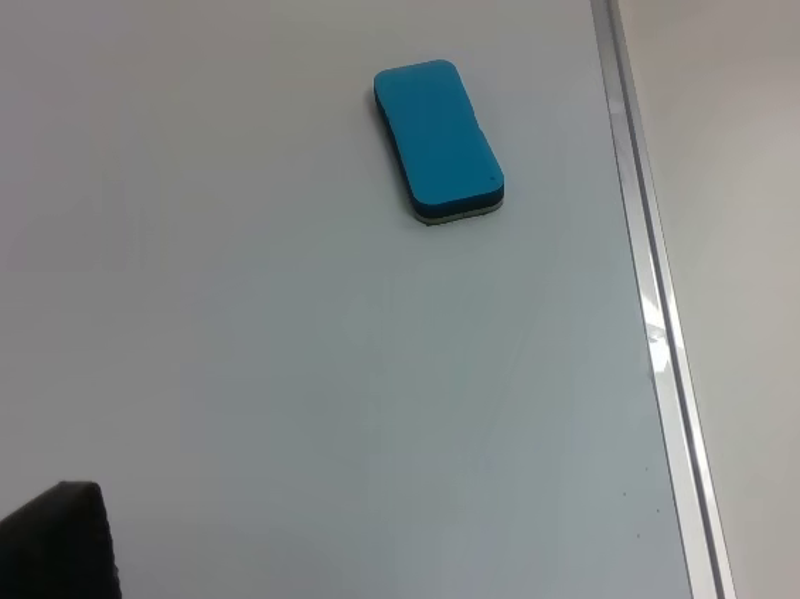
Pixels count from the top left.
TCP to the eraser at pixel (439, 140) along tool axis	39.9 cm
